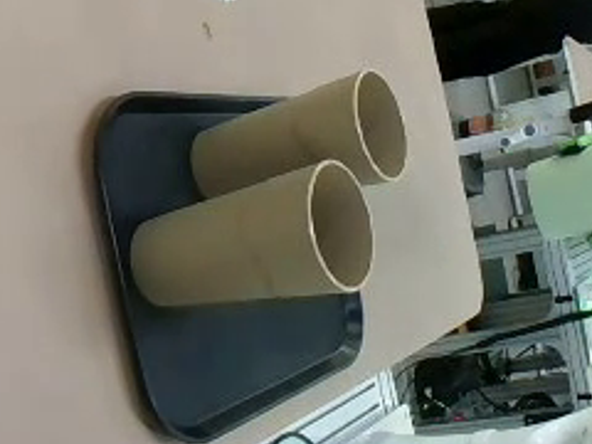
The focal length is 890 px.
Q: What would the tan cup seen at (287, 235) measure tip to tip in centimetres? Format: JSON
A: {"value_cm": 17.2}
